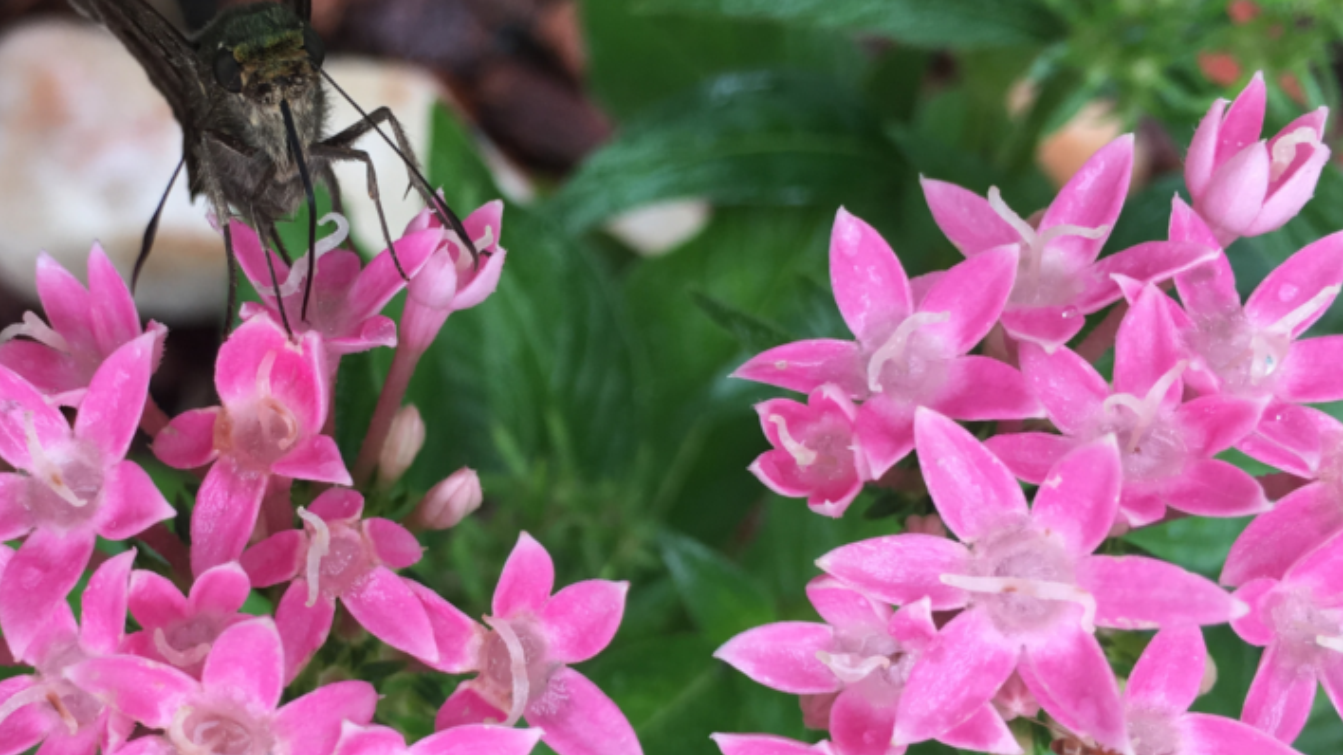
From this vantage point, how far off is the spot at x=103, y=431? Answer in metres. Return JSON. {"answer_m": 0.084}
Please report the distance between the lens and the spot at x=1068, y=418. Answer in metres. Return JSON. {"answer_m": 0.083}
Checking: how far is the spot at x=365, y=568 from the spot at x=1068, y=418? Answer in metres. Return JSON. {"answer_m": 0.036}
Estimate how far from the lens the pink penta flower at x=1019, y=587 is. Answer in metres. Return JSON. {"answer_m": 0.077}
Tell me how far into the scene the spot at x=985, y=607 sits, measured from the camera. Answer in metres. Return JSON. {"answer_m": 0.080}
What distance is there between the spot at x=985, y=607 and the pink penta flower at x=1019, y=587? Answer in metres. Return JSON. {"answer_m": 0.003}
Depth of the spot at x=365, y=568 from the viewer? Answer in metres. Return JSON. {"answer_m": 0.085}
